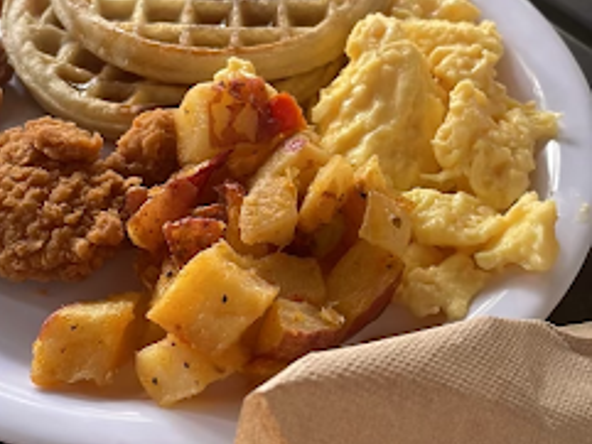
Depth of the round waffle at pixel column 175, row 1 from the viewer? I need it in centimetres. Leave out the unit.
46.5
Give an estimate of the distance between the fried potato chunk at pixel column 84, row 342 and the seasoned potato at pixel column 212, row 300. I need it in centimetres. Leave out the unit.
3.5
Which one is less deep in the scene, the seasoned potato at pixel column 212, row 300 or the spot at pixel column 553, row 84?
seasoned potato at pixel column 212, row 300
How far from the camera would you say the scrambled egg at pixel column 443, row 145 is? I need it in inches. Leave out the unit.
16.6
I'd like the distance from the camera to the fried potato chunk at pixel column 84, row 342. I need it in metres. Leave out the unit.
0.368
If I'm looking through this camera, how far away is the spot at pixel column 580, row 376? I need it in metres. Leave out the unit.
0.333
